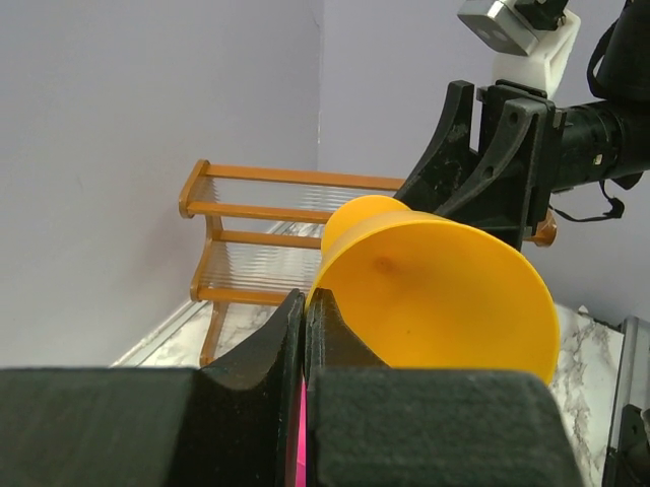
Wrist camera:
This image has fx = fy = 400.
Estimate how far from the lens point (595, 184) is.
Depth: 26.7 inches.

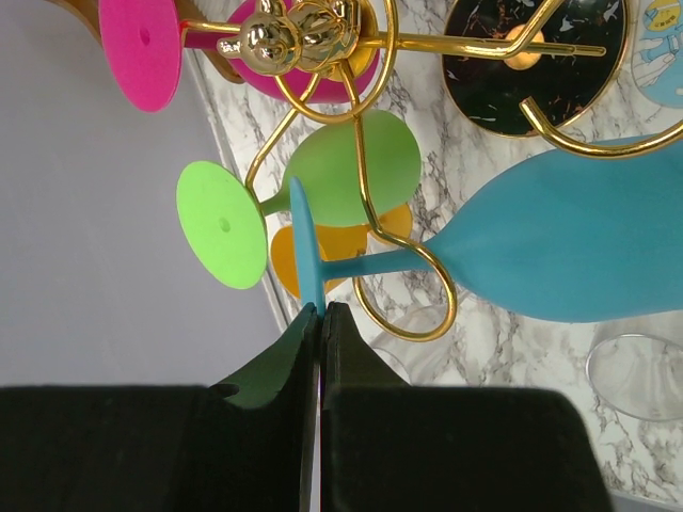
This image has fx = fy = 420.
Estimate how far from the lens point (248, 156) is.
Depth: 26.3 inches.

